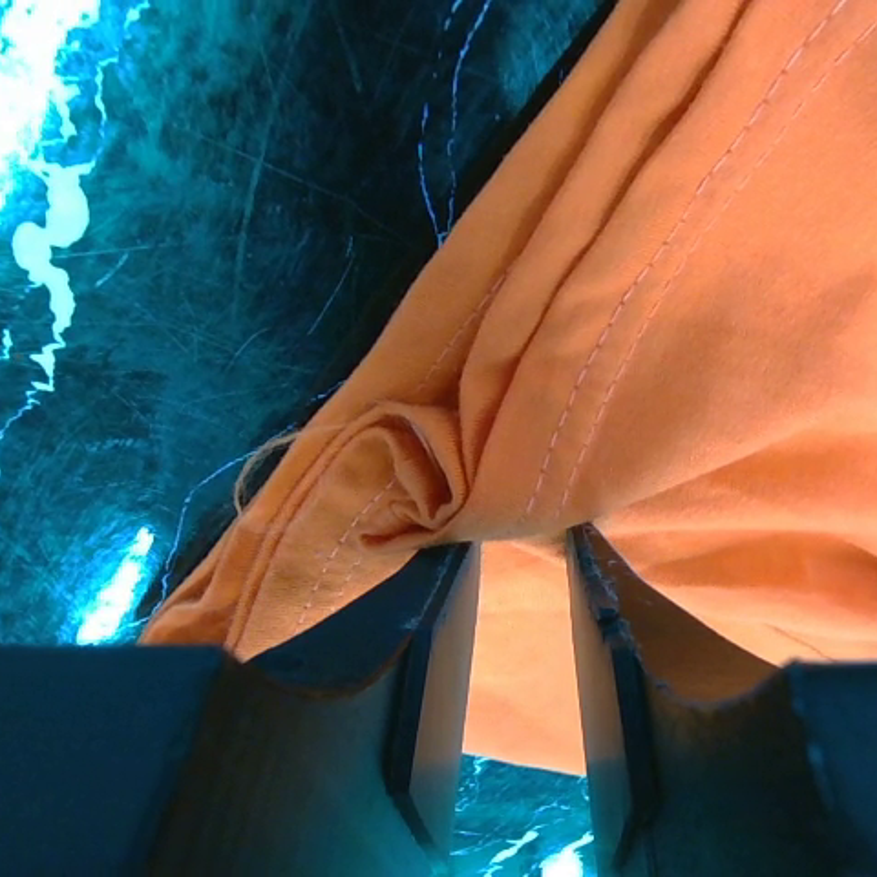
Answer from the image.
How much more forward travel do the fingers need to be level with the cloth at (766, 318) (centimetres)?

1.6 cm.

By how much, and which way, is the cloth off to the side of the gripper (centimetres)?

4.3 cm to the right.

